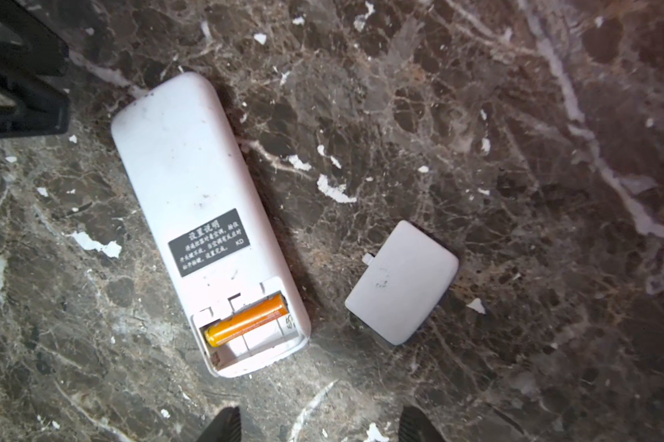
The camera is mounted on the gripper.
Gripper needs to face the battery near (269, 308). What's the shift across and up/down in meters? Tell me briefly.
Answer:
I'd say 0.021 m to the left and 0.005 m up.
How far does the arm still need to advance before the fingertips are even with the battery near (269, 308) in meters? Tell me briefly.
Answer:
Looks like 0.051 m.
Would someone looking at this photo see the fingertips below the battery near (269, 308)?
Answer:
Yes.
